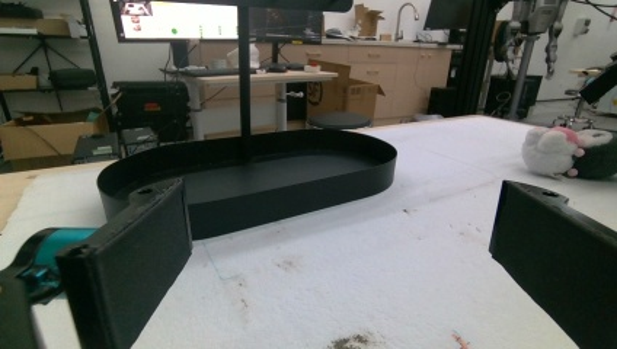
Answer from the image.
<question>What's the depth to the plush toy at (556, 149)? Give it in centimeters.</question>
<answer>Looks like 34.9 cm.</answer>
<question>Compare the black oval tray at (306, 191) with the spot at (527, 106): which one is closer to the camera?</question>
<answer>The black oval tray at (306, 191), it seems.</answer>
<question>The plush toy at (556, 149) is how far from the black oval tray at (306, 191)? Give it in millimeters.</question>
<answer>Estimated: 294 mm.</answer>
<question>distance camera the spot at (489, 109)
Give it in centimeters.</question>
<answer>It's 349.1 cm away.</answer>
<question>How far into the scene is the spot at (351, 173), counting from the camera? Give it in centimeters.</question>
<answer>I'd estimate 28.3 cm.</answer>
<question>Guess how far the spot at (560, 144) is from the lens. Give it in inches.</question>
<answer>Looks like 13.6 in.</answer>
